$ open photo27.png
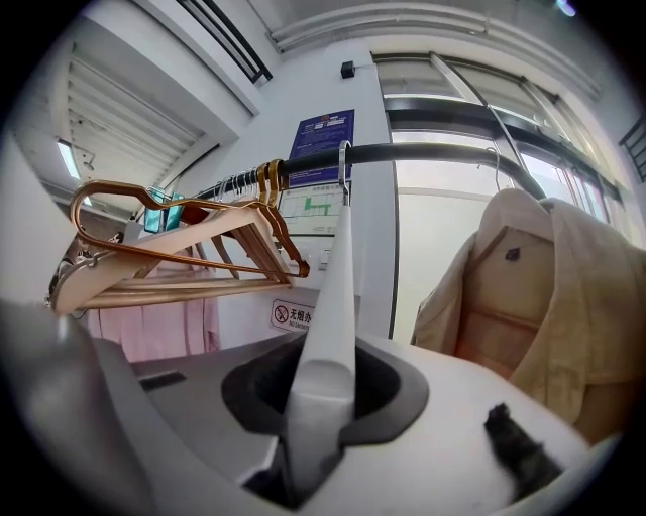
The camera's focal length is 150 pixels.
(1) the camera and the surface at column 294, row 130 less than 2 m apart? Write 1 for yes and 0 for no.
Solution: 1
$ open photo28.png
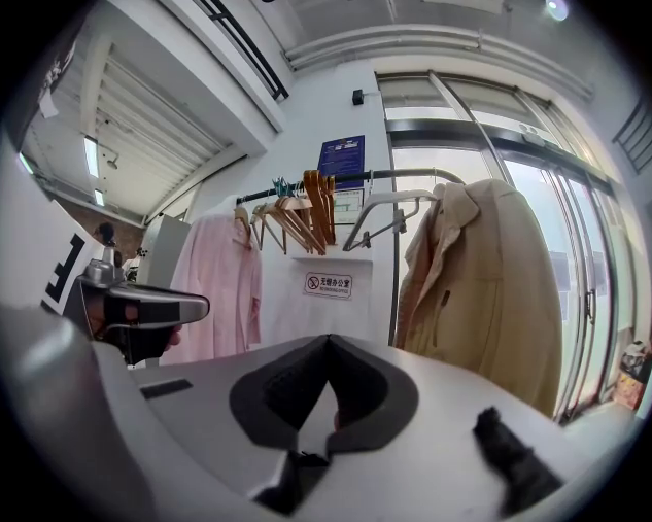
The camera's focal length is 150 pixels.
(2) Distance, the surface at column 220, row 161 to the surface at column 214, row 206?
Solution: 0.719 m
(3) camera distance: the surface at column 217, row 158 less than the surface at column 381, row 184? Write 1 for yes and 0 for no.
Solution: 0
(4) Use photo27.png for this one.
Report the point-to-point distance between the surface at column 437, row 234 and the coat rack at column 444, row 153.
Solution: 0.700 m
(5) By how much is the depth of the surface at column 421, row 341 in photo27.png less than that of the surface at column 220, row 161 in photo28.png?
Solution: 1.384 m
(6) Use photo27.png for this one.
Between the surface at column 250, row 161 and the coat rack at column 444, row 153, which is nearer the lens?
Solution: the coat rack at column 444, row 153
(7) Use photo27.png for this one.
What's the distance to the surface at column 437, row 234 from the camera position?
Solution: 0.679 m
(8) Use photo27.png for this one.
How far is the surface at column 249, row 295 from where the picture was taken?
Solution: 0.632 m
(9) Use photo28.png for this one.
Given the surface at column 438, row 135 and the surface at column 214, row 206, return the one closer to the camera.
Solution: the surface at column 438, row 135
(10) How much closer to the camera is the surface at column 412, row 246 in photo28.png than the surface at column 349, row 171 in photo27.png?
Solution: 0.098 m
